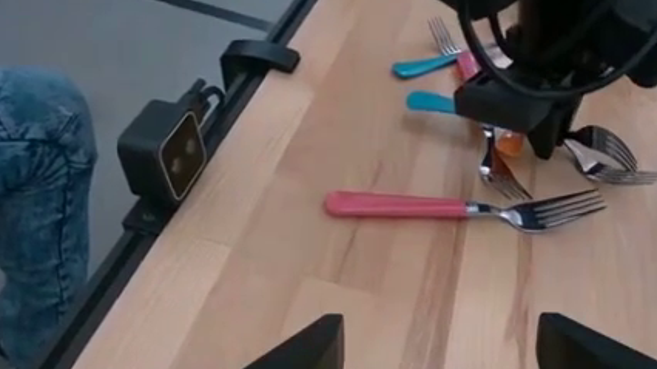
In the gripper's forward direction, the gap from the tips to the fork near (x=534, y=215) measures 25.0 cm.
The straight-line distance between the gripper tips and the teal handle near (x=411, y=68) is 37.6 cm.
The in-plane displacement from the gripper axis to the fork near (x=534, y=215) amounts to 9.1 cm right and 5.2 cm down.
